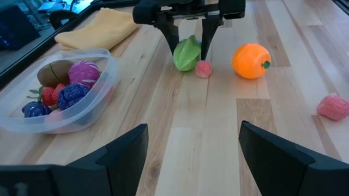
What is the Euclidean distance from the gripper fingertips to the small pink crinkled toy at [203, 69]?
20.7 centimeters.
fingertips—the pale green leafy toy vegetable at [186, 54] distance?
22.5 centimeters.
